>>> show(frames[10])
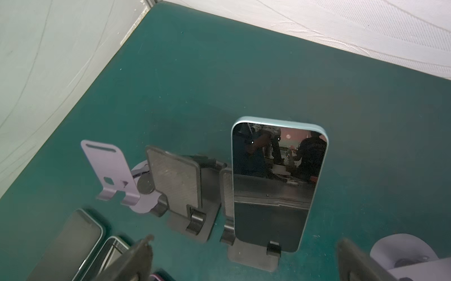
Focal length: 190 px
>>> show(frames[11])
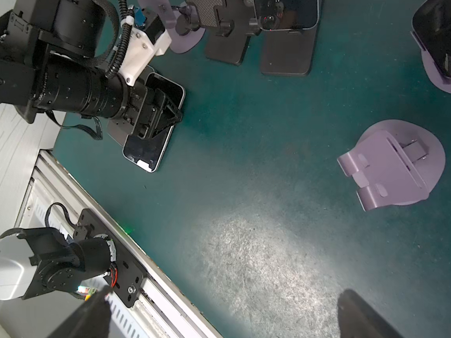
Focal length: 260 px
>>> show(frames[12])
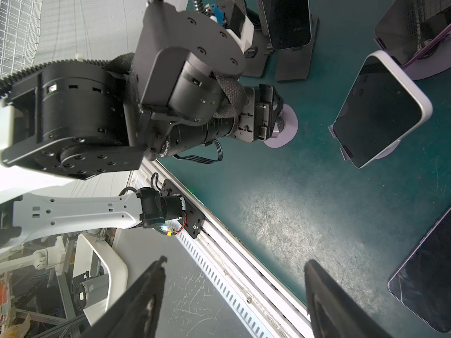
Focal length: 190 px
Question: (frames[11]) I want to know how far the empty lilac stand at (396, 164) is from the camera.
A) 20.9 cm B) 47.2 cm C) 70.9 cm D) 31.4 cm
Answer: A

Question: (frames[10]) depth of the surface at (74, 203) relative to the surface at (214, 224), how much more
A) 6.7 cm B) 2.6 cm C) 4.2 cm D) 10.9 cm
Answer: A

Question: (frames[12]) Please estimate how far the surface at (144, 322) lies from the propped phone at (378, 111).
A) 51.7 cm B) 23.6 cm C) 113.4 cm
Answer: B

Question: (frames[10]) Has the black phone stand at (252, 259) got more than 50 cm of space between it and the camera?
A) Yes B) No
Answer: B

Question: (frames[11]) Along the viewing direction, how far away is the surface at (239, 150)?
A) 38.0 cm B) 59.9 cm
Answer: A

